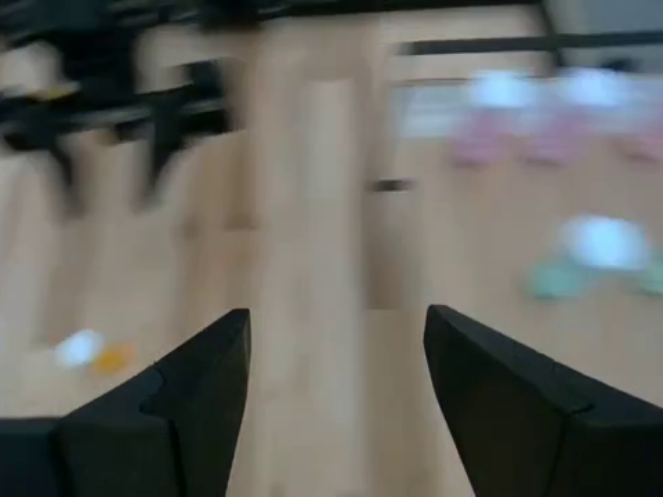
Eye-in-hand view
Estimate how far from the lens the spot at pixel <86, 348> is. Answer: Depth: 335 mm.
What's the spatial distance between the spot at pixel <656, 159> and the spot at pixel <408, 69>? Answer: Estimated: 292 mm.
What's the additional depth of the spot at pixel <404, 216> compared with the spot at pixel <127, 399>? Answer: 391 mm, approximately.
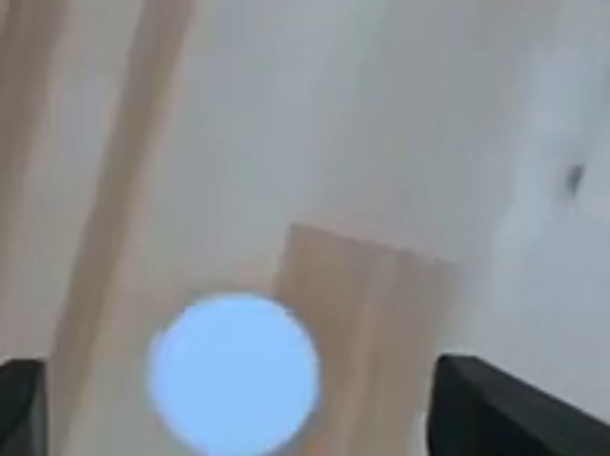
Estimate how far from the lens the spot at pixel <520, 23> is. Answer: Depth: 230 mm.
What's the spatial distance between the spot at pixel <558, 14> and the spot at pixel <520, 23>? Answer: Estimated: 8 mm.
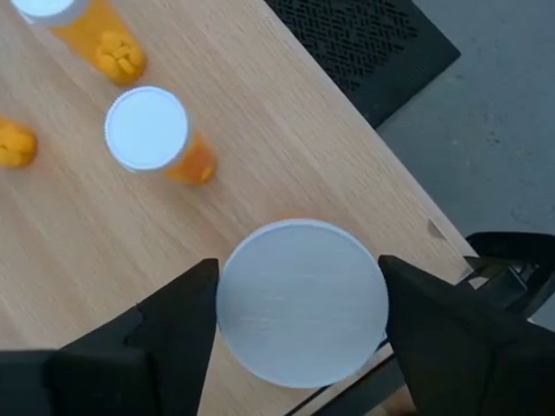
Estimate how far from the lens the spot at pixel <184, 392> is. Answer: Depth: 75 mm.
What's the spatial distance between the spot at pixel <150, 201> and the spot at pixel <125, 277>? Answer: Estimated: 38 mm.
